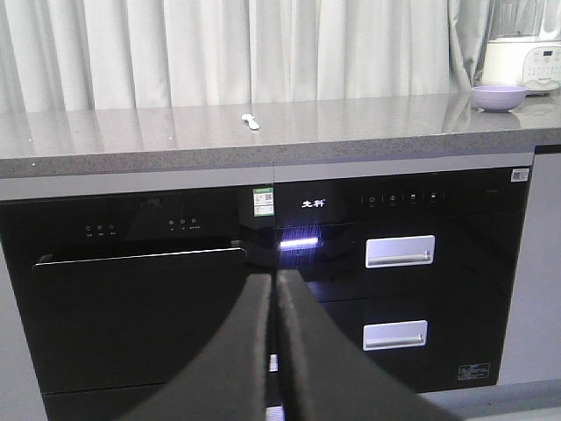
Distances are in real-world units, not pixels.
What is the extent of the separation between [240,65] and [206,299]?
813 mm

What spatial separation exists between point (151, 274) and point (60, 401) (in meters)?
0.420

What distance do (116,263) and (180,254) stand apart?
0.138 meters

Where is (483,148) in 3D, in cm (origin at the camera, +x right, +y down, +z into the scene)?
(45.6, -9.7, 95.2)

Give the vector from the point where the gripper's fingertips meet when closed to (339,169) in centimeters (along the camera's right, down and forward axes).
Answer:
(14.9, -8.2, 83.1)

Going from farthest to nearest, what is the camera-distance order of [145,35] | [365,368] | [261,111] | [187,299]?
1. [145,35]
2. [261,111]
3. [187,299]
4. [365,368]

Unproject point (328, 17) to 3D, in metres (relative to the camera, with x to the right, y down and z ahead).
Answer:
(0.186, -0.571, 1.431)

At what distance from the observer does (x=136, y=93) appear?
4.823ft

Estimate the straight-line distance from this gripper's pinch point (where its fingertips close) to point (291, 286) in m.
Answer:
0.013

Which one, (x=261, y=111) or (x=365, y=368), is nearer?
(x=365, y=368)

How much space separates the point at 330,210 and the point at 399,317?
35.1cm

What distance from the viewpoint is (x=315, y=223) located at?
0.993 meters

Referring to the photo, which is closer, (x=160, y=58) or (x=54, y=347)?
(x=54, y=347)

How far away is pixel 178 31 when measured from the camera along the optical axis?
141.4 centimetres

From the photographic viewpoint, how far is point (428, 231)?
102.7cm

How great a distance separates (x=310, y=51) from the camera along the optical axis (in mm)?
1476

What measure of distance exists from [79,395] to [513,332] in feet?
3.623

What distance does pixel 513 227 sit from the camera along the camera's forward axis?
1041 mm

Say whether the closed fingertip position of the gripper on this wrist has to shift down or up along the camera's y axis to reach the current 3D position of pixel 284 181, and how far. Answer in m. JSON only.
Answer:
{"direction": "up", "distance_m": 0.056}

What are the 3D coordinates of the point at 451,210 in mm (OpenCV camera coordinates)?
(415, 39, 1014)

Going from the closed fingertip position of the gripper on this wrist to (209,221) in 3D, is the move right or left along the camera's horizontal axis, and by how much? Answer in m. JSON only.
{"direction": "left", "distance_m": 0.136}

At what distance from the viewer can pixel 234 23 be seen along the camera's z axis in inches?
55.98

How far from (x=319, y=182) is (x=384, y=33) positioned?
0.774m

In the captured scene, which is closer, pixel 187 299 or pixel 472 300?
pixel 187 299

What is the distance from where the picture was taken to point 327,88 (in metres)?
1.508

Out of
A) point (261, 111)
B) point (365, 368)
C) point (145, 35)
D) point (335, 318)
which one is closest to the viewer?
point (365, 368)

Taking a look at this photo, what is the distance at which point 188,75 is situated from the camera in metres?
1.465
